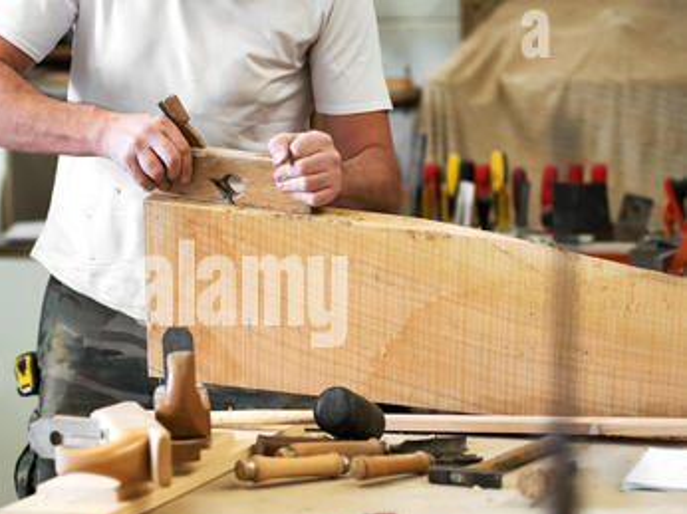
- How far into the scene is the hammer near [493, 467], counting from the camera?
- 2606mm.
